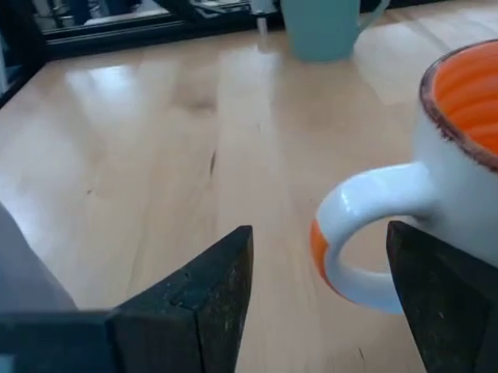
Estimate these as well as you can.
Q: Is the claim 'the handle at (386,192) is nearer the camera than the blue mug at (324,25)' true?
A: yes
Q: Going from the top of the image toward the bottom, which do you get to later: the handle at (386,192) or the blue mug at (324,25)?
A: the handle
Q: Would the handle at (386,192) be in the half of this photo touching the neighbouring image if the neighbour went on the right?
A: yes
